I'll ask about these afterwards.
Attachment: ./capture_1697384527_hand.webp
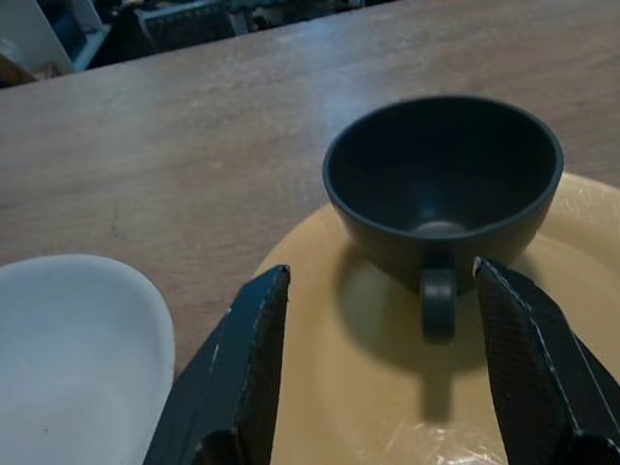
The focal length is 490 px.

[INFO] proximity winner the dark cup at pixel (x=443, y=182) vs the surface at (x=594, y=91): The dark cup at pixel (x=443, y=182)
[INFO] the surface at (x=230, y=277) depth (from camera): 290 millimetres
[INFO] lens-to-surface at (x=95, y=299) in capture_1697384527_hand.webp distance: 254 millimetres
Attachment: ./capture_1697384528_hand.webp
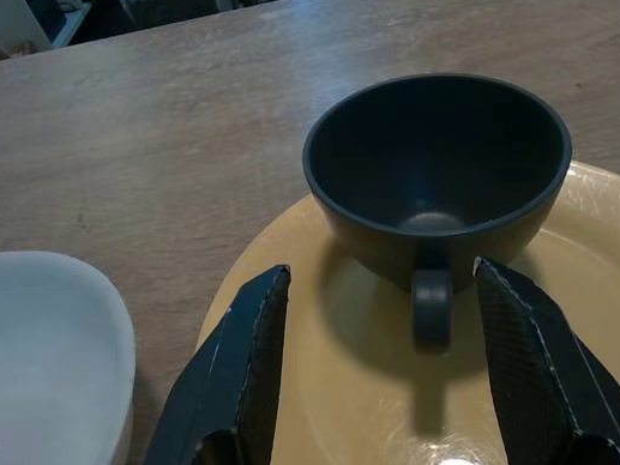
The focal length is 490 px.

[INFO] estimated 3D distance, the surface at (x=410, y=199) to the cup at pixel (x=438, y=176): 18 millimetres
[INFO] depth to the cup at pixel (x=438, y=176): 240 millimetres
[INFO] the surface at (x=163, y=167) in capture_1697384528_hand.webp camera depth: 348 millimetres
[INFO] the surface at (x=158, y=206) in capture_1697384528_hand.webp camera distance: 318 millimetres
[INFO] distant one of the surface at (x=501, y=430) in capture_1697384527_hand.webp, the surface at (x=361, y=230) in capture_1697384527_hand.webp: The surface at (x=361, y=230) in capture_1697384527_hand.webp
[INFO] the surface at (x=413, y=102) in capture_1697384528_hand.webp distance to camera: 228 millimetres
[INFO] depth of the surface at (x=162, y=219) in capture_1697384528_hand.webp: 309 millimetres
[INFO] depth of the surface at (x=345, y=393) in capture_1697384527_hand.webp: 210 millimetres
